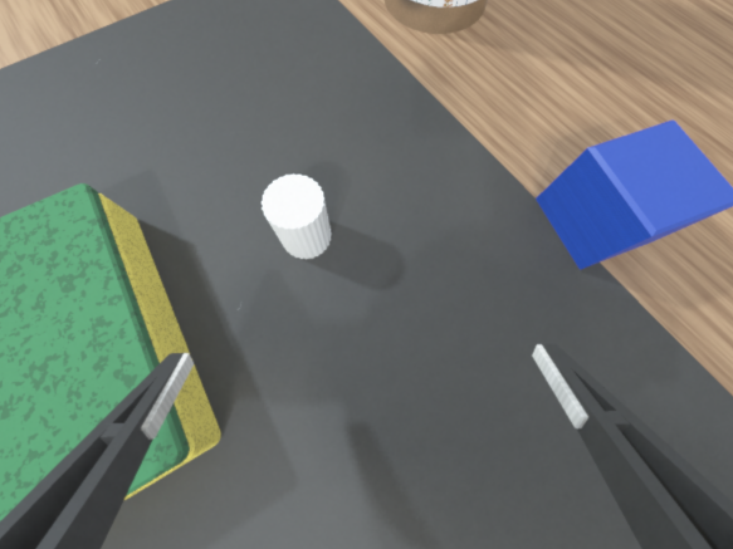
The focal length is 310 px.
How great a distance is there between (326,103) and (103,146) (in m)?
0.119

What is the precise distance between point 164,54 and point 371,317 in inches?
7.73

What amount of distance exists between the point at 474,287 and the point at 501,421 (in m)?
0.054

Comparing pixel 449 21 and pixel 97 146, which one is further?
pixel 449 21

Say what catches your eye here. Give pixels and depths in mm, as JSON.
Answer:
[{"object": "cube", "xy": [634, 192], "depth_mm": 110}, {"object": "sponge", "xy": [59, 349], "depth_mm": 99}, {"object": "cap", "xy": [298, 215], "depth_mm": 113}]

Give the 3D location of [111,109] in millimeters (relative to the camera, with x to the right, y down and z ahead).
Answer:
(-140, -90, 164)

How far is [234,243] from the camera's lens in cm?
14.3

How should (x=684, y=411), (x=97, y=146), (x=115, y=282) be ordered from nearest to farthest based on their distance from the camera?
(x=115, y=282)
(x=684, y=411)
(x=97, y=146)

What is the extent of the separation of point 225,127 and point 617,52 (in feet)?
0.770

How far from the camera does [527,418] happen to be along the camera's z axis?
0.124 meters

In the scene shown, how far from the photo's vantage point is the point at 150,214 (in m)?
0.147

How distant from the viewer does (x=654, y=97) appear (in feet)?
0.576

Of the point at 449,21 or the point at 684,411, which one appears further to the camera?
the point at 449,21

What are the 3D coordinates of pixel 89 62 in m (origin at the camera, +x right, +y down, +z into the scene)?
(-0.161, -0.124, 0.174)

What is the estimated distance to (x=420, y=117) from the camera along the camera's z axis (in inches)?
6.58

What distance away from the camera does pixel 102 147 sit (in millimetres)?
157

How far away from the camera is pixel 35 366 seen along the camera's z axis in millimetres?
97

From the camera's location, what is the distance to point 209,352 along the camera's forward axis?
0.422 ft
